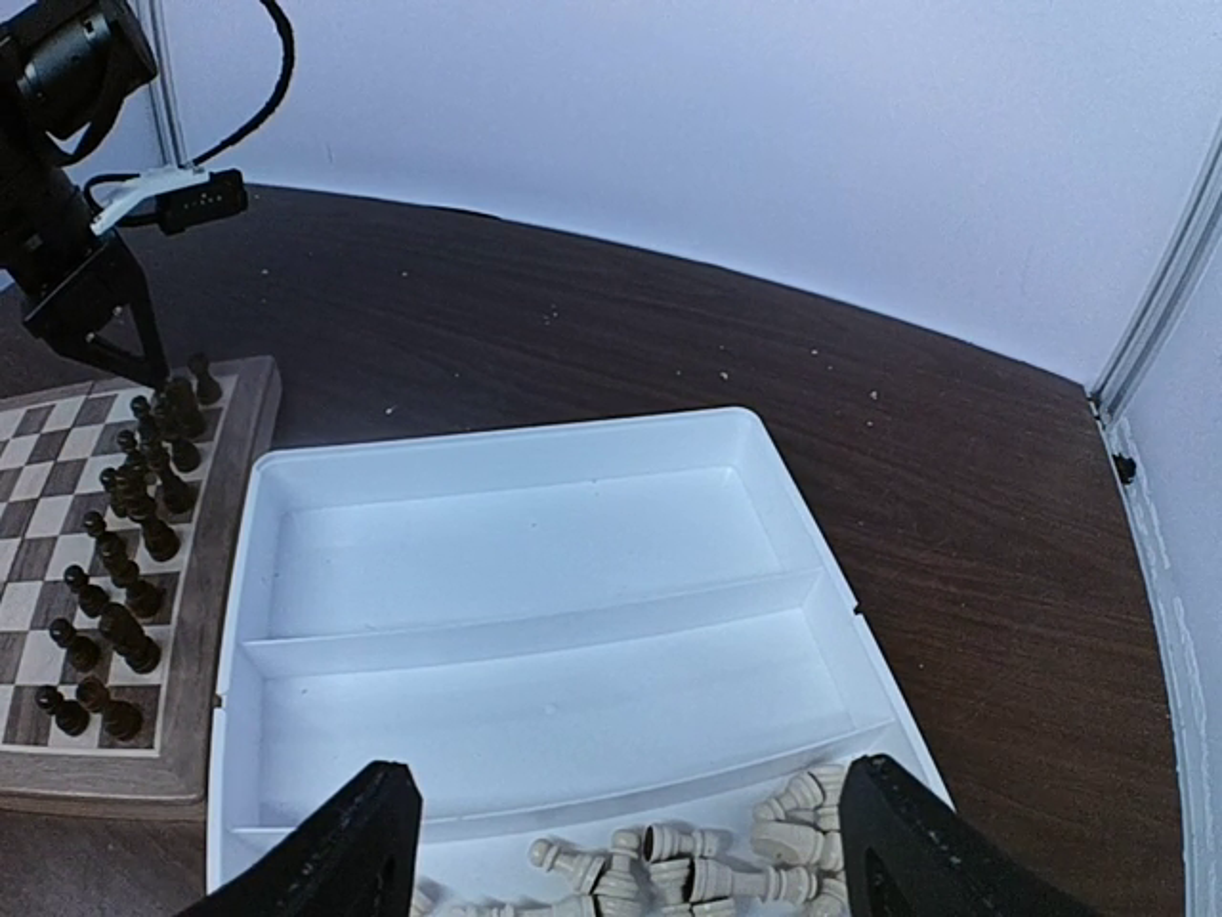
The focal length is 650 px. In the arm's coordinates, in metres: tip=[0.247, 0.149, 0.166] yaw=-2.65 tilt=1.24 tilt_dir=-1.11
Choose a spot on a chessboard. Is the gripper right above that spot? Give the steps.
Chessboard: at (58, 434)
Where the gripper would land: (598, 913)
Gap right in the image ~ -0.359 m
Gap up in the image ~ 0.208 m
Image right, in the arm's axes = (cos(yaw), sin(yaw)) = (cos(-2.65), sin(-2.65)) = (-0.882, -0.472)
Image up, in the arm's axes = (-sin(yaw), cos(yaw)) = (0.472, -0.882)
Move = gap right * image right + gap up * image up = -0.359 * (-0.882, -0.472) + 0.208 * (0.472, -0.882) = (0.415, -0.014) m
Target = tip + move = (0.247, 0.149) + (0.415, -0.014) = (0.662, 0.135) m
Length of the move = sqrt(0.415**2 + (-0.014)**2) = 0.415 m
Lined up (within 0.02 m)? 0.415 >= 0.02, so no
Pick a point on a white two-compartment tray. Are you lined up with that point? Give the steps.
White two-compartment tray: at (592, 625)
Where the gripper would land: (598, 913)
Gap right in the image ~ -0.004 m
Gap up in the image ~ 0.124 m
Image right, in the arm's axes = (cos(yaw), sin(yaw)) = (cos(-2.65), sin(-2.65)) = (-0.882, -0.472)
Image up, in the arm's axes = (-sin(yaw), cos(yaw)) = (0.472, -0.882)
Move = gap right * image right + gap up * image up = -0.004 * (-0.882, -0.472) + 0.124 * (0.472, -0.882) = (0.062, -0.107) m
Target = tip + move = (0.247, 0.149) + (0.062, -0.107) = (0.309, 0.042) m
Length of the move = sqrt(0.062**2 + (-0.107)**2) = 0.124 m
Lined up (within 0.02 m)? 0.124 >= 0.02, so no
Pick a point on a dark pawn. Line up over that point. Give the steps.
Dark pawn: at (83, 654)
Where the gripper would land: (598, 913)
Gap right in the image ~ -0.234 m
Gap up in the image ~ 0.064 m
Image right, in the arm's axes = (cos(yaw), sin(yaw)) = (cos(-2.65), sin(-2.65)) = (-0.882, -0.472)
Image up, in the arm's axes = (-sin(yaw), cos(yaw)) = (0.472, -0.882)
Move = gap right * image right + gap up * image up = -0.234 * (-0.882, -0.472) + 0.064 * (0.472, -0.882) = (0.237, 0.054) m
Target = tip + move = (0.247, 0.149) + (0.237, 0.054) = (0.484, 0.203) m
Length of the move = sqrt(0.237**2 + 0.054**2) = 0.243 m
Lined up before moving (within 0.02 m)? 0.243 >= 0.02, so no
